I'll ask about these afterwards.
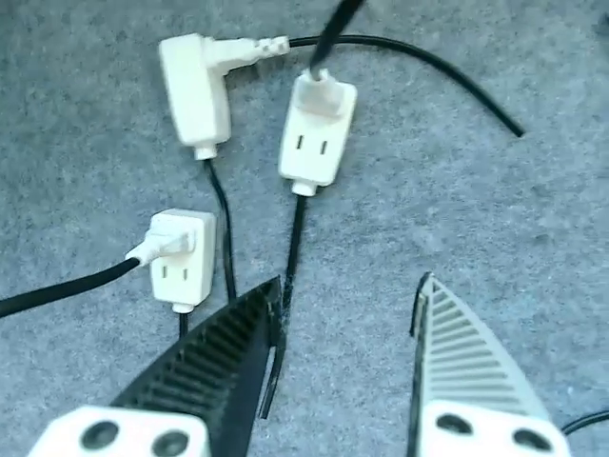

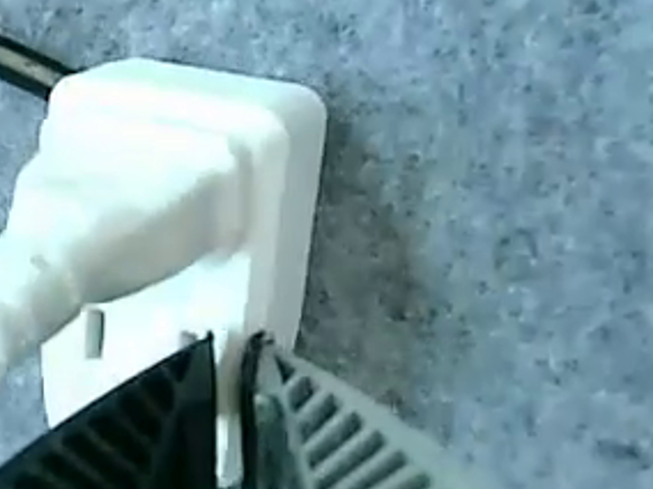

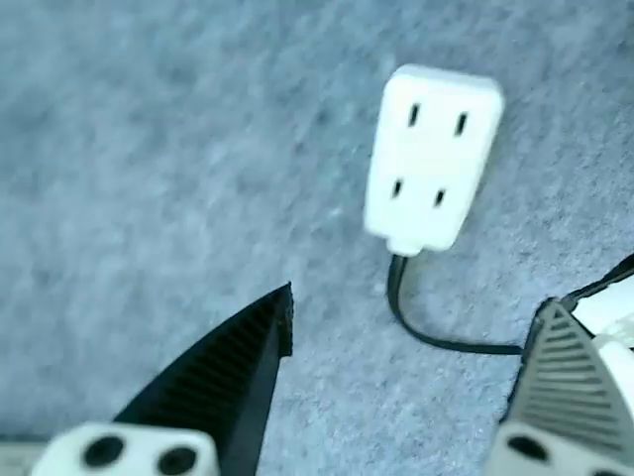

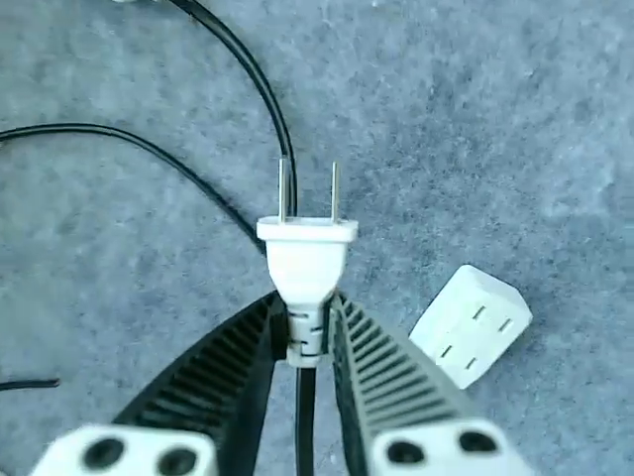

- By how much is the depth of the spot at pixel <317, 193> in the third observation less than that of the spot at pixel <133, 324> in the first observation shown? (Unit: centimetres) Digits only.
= 11
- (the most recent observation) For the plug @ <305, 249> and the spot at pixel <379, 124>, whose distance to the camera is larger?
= spot at pixel <379, 124>
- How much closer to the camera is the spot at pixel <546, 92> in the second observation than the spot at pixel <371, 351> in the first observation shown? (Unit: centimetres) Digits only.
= 13
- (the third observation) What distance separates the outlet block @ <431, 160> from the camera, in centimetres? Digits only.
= 13
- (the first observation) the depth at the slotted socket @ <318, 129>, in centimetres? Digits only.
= 20
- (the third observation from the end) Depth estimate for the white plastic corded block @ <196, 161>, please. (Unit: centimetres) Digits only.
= 11
